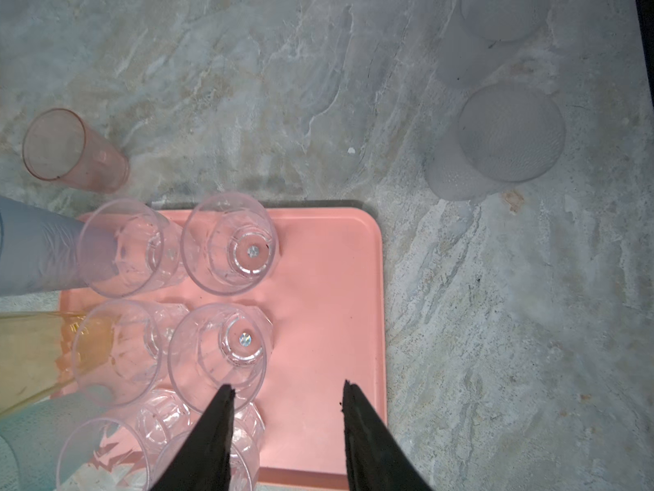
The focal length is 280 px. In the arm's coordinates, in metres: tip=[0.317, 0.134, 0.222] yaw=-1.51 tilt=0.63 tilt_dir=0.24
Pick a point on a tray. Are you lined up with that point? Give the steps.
Tray: at (318, 297)
Where the gripper would land, going straight down: (307, 320)
Error right in the picture ≈ 0.011 m
Error up in the picture ≈ 0.023 m
Picture right, in the arm's axes = (cos(yaw), sin(yaw)) = (cos(-1.51), sin(-1.51)) = (0.061, -0.998)
Picture up, in the arm's axes = (-sin(yaw), cos(yaw)) = (0.998, 0.061)
Move = error right × picture right + error up × picture up = 0.011 × (0.061, -0.998) + 0.023 × (0.998, 0.061) = (0.024, -0.010) m
Target = tip + move = (0.317, 0.134) + (0.024, -0.010) = (0.341, 0.124) m
Length of the move = √(0.024² + (-0.010)²) = 0.026 m
Lined up (within 0.02 m)? 0.026 ≥ 0.02, so no
